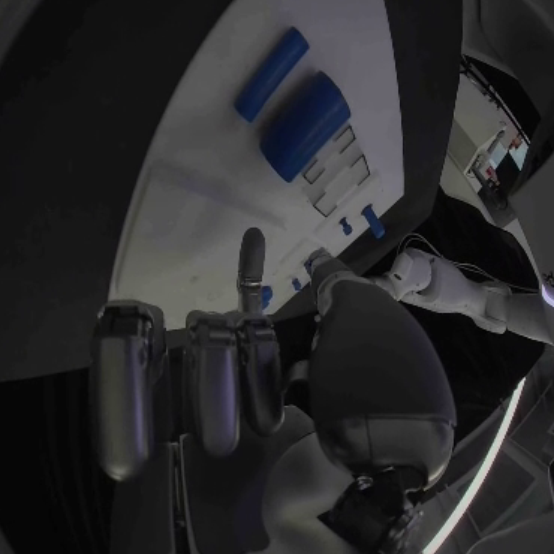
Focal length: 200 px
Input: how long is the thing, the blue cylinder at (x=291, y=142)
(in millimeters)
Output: 57 mm
